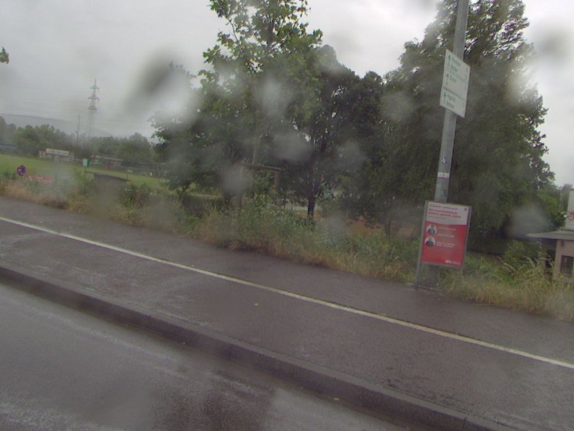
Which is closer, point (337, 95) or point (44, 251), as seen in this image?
point (44, 251)

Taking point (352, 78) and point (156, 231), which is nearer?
point (156, 231)

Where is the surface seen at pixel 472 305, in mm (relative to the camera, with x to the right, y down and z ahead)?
(2516, 1168, 7583)

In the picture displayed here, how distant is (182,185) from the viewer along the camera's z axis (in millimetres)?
45914

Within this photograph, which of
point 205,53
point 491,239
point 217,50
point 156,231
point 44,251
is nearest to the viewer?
point 44,251

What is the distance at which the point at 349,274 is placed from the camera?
28.6 ft

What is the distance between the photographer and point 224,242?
389 inches

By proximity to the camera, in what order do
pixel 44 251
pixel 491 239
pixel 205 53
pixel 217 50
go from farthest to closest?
pixel 491 239
pixel 205 53
pixel 217 50
pixel 44 251

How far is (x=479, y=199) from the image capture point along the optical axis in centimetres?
3395

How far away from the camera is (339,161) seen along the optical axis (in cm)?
3939

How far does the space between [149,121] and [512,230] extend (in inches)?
1405

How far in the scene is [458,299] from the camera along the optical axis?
7.82 meters

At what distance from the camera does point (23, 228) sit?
9592 millimetres

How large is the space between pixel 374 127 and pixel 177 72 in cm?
1664

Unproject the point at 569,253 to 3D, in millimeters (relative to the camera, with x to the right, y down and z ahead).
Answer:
(17770, 2277, 34967)

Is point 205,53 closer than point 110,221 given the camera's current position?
No

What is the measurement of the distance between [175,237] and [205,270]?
2691 millimetres

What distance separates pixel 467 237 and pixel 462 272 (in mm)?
1498

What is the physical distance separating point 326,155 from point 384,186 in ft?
20.5

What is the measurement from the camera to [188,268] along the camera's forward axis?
7878 mm

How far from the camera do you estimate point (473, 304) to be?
7.62 metres

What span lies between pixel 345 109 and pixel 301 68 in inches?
1088

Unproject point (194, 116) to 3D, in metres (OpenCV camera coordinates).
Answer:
(-7.92, -8.24, 48.37)
